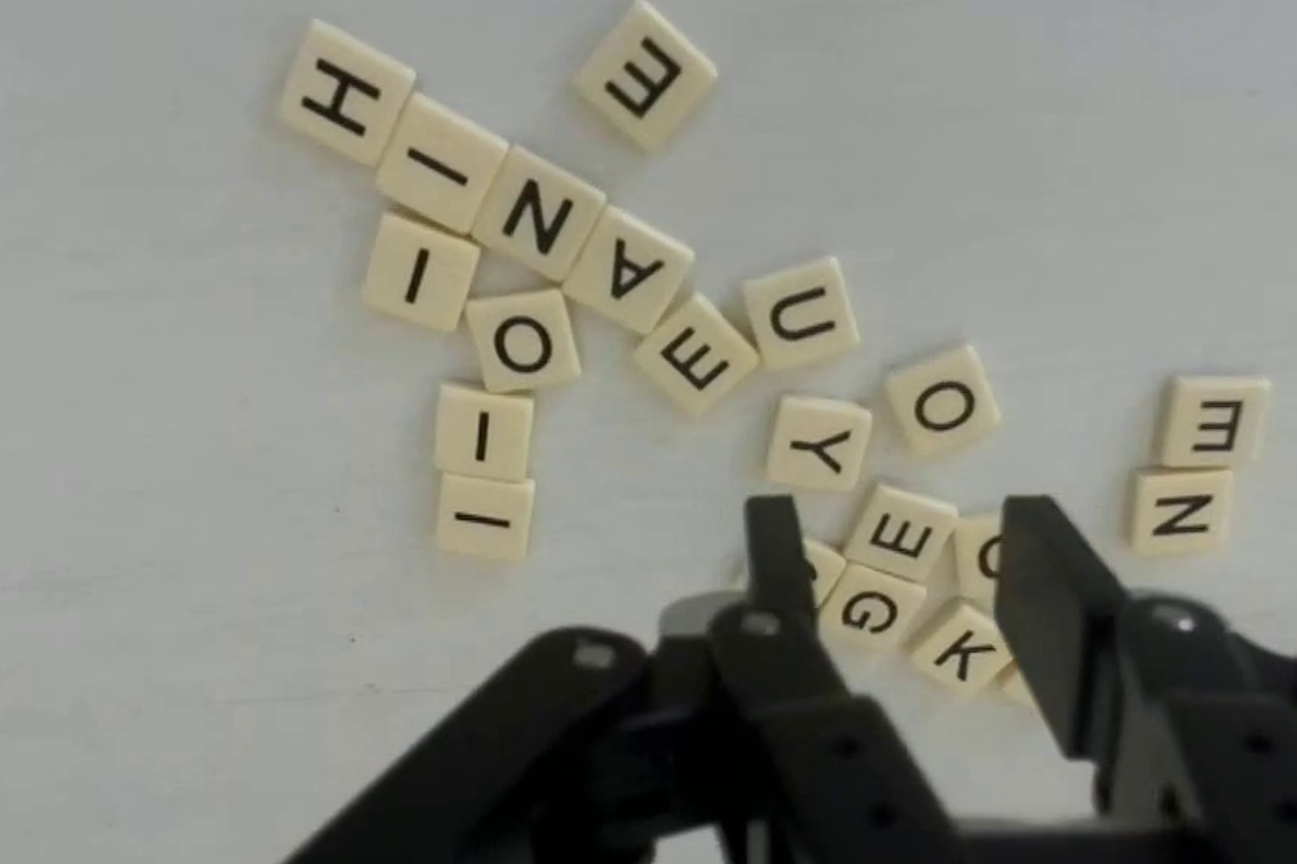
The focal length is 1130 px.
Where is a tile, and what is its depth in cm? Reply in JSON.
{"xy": [645, 81], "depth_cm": 19.2}
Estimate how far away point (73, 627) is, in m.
0.246
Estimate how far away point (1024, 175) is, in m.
0.202
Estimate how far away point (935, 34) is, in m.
0.191
